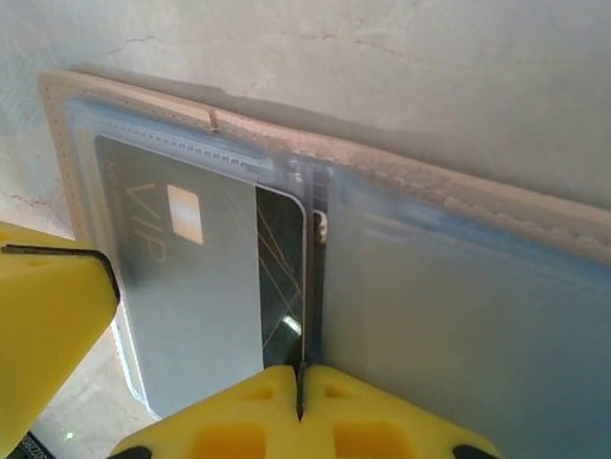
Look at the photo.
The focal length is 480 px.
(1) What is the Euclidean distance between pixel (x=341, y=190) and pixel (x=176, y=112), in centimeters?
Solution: 3.8
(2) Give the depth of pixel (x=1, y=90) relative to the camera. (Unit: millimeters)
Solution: 137
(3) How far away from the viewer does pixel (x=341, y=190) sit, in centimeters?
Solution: 7.7
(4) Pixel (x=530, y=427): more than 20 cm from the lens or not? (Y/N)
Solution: N
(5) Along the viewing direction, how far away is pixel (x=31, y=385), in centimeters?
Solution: 9.2
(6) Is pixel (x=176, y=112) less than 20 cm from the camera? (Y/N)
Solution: Y
